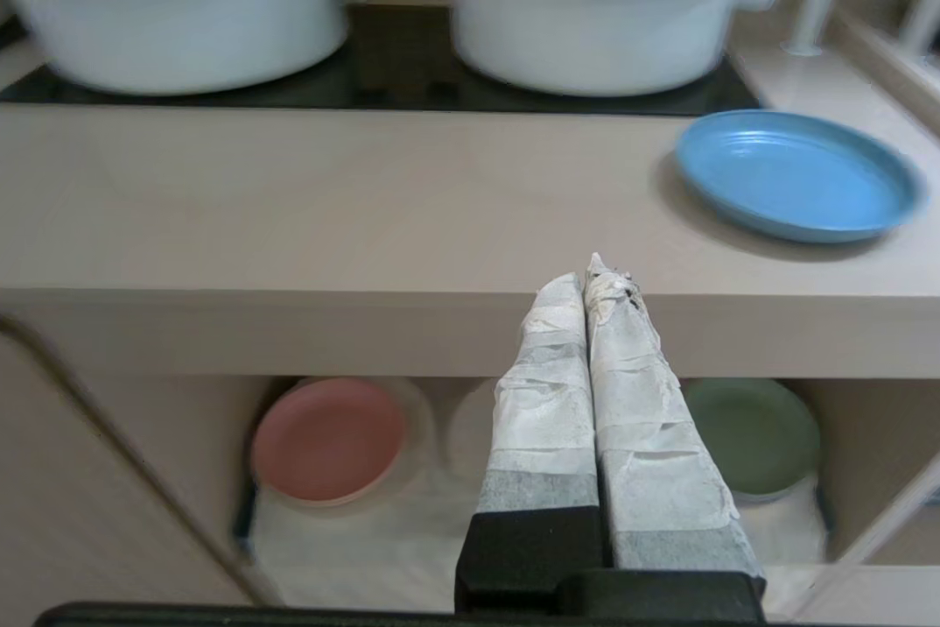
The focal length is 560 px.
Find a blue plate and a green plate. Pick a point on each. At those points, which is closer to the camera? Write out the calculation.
Blue plate: at (797, 173), depth ~ 48.7 cm
Green plate: at (754, 434), depth ~ 76.1 cm
Depths: 48.7 < 76.1
Closer to the camera: blue plate
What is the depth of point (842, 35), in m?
0.71
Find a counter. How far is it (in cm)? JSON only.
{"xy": [324, 228], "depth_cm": 41.5}
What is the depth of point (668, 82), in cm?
58.0
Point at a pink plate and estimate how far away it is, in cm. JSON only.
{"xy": [328, 438], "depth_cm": 75.4}
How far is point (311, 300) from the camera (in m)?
0.37
